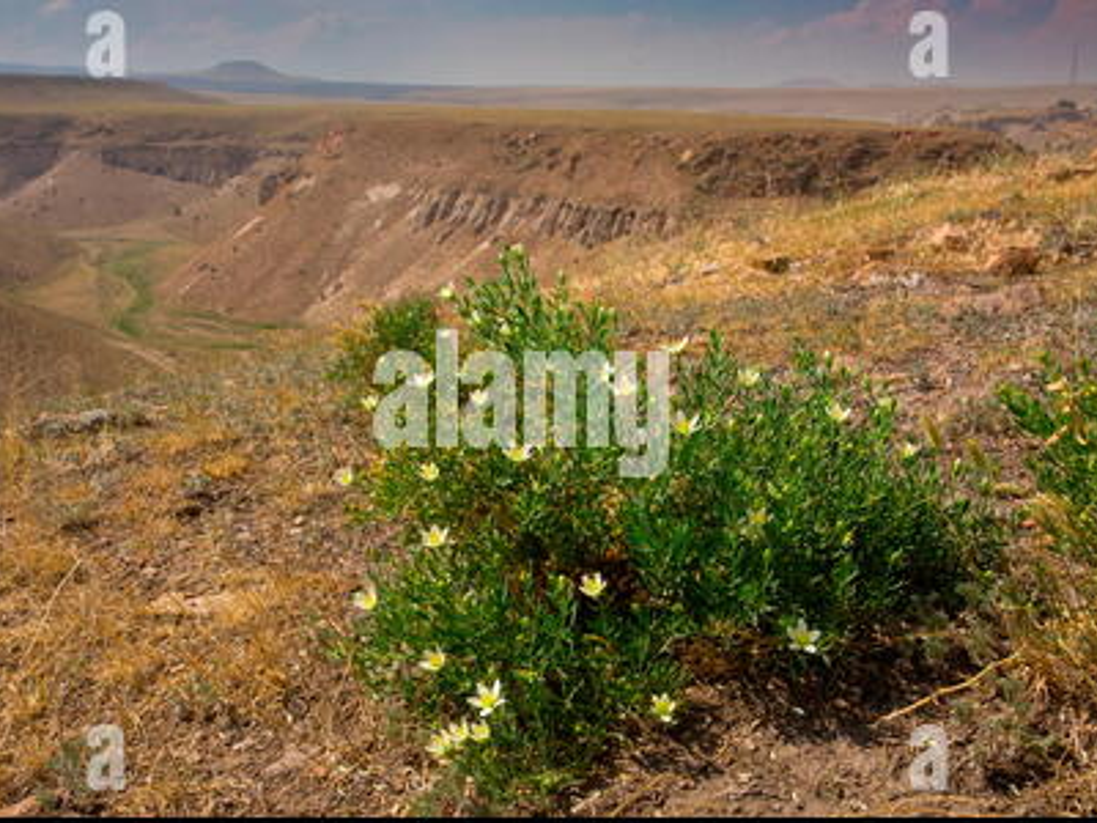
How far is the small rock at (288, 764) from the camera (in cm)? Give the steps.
Endpoints: (264, 774), (306, 753)
Real size ~ 16.0 cm
Size in the image = sqrt((306 - 264)**2 + (774 - 753)**2) = 47 px
Focal length ~ 890 px
Depth = focal length * real size / size in the image = 890 * 16.0 / 47 = 303.0 cm
